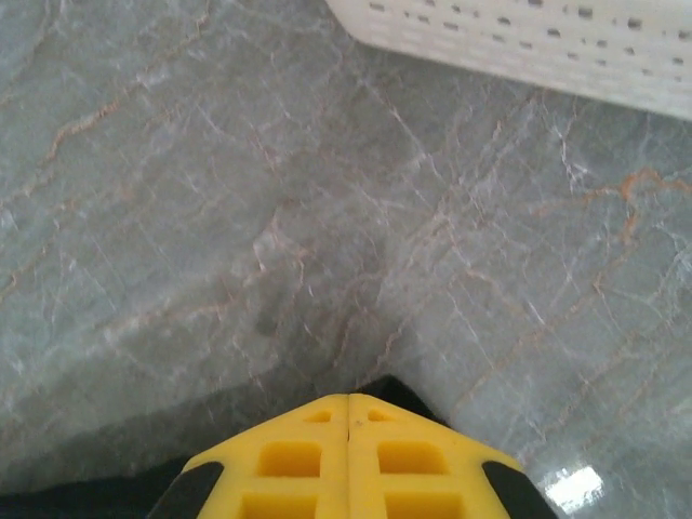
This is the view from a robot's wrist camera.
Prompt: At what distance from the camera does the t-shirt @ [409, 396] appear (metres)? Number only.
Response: 0.160

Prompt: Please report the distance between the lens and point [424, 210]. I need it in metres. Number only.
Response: 0.161

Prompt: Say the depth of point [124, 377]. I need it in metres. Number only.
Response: 0.159

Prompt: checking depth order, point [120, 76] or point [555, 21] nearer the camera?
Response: point [555, 21]

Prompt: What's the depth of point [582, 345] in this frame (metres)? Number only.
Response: 0.160

